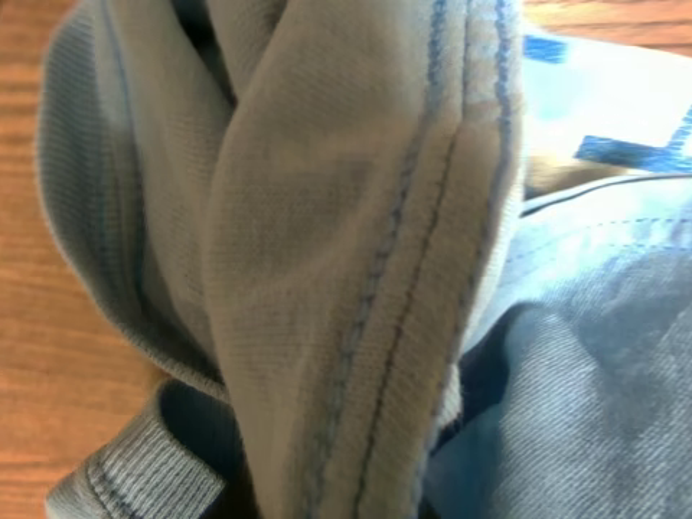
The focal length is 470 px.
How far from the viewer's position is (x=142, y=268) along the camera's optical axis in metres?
0.13

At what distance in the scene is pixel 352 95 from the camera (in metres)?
0.09

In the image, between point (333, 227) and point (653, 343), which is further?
point (653, 343)

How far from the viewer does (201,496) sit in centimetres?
9.1

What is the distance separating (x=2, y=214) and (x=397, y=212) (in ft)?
0.47

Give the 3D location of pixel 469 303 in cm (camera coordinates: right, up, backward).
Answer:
(1.9, -0.7, -7.4)

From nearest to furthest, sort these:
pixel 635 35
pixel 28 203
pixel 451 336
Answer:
pixel 451 336 < pixel 635 35 < pixel 28 203

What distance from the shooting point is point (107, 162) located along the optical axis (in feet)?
0.42

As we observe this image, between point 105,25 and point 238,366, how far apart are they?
0.329 feet

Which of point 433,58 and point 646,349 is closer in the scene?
point 433,58

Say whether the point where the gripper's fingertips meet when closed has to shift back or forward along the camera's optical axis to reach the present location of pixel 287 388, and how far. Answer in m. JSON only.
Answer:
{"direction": "back", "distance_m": 0.019}

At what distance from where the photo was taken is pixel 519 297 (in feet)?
0.53

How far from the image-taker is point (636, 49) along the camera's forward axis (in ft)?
0.41

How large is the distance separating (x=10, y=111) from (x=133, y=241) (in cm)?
5.8

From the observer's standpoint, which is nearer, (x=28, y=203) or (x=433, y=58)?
(x=433, y=58)

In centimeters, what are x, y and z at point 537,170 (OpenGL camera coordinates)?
(5.7, 2.6, -14.2)

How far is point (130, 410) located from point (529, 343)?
156 mm

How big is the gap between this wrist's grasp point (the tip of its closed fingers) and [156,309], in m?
0.07

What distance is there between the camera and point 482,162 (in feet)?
0.26

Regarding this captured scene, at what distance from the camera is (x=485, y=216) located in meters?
0.08

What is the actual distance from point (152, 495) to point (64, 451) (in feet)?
0.47

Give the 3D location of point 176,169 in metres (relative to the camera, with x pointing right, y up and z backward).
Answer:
(-0.043, 0.023, -0.117)

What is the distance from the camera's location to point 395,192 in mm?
80

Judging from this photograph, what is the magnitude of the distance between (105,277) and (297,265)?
78mm

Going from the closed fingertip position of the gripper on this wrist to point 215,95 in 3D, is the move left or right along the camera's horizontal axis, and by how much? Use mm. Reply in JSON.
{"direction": "left", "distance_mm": 28}

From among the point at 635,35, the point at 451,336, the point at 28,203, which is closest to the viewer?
the point at 451,336

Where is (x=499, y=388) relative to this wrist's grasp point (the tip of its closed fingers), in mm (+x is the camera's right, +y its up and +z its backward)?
(55, -8, -60)
